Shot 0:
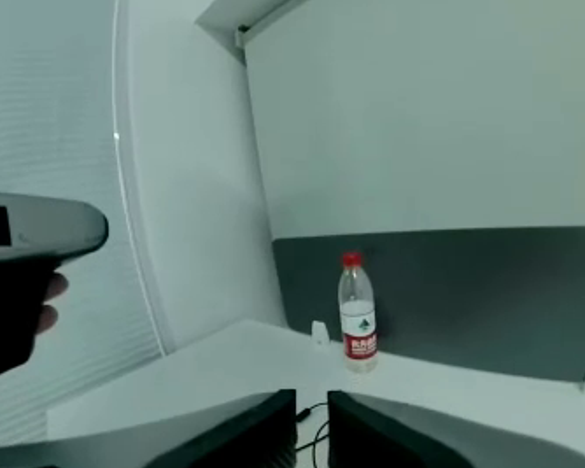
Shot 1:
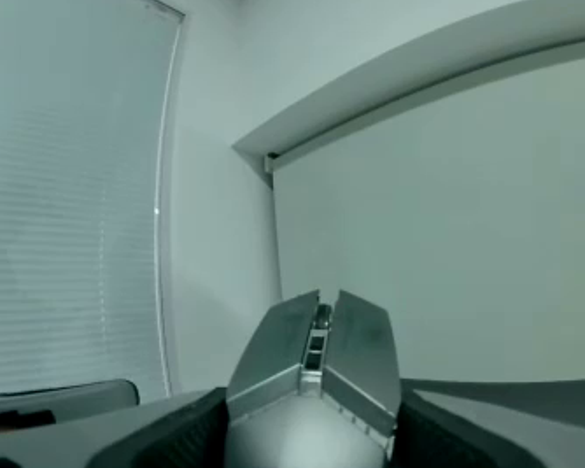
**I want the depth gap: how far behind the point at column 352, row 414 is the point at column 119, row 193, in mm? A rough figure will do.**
588 mm

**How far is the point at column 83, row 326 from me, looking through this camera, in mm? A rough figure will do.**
527 mm

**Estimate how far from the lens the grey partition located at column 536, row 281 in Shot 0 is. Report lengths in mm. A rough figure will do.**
268 mm

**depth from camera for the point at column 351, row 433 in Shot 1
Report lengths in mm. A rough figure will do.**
77 mm

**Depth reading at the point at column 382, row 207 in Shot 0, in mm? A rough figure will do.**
586 mm

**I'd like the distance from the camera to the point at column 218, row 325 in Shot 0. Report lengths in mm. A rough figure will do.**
740 mm

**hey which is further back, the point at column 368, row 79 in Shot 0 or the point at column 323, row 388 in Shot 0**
the point at column 368, row 79 in Shot 0

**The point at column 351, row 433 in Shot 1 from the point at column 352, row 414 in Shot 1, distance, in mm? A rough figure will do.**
7 mm

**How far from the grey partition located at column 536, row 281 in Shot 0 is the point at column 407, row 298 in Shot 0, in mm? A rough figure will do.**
201 mm

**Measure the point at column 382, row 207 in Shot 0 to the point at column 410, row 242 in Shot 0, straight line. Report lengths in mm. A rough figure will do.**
212 mm

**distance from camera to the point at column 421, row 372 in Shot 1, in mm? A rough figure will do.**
549 mm

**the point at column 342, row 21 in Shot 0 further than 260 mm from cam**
yep

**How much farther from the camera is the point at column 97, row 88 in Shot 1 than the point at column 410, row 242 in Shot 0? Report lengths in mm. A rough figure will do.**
271 mm

